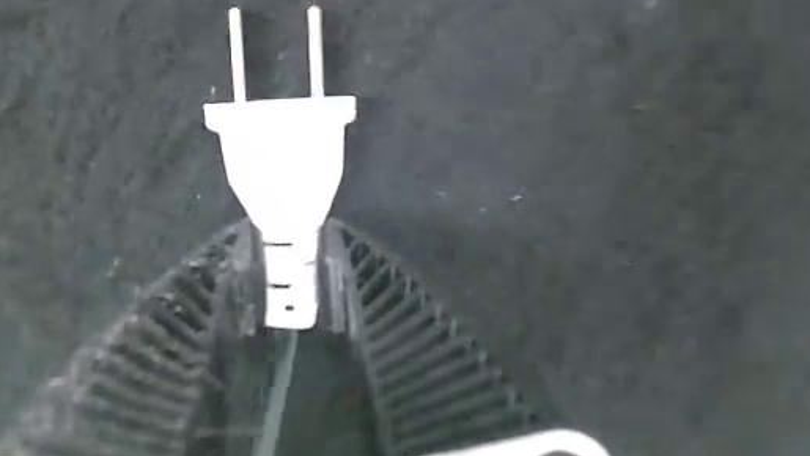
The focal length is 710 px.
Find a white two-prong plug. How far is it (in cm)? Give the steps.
Location: (280, 151)
Opposite edges: (222, 153), (342, 176)
Apparent size = √((342 - 222)² + (176 - 153)²) = 122 px
Physical size ≈ 2.1 cm
Depth = focal length × physical size / apparent size = 710 × 2.1 / 122 = 12.2 cm
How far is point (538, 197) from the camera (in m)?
0.132
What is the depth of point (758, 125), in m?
0.136
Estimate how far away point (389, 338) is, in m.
0.098
